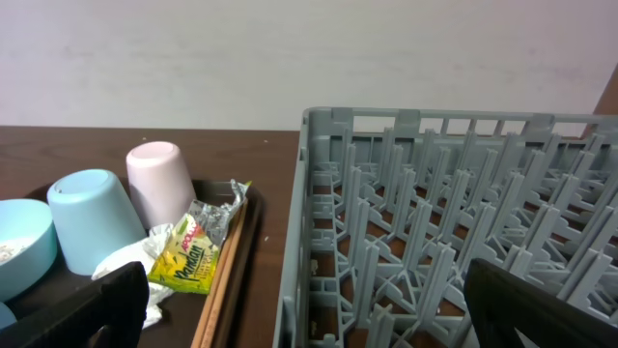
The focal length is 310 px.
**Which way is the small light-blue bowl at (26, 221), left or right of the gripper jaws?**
Left.

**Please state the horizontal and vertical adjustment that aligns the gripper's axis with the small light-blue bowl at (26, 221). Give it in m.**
Left: 0.303 m; down: 0.116 m.

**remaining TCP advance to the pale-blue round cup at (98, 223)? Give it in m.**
0.165 m.

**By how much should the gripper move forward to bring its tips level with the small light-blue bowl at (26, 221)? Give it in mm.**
208 mm.

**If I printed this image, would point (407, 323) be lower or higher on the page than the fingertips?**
Lower.

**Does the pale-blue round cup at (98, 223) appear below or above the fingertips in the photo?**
Above.

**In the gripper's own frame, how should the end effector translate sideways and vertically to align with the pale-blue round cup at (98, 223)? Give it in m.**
Left: 0.191 m; down: 0.089 m.

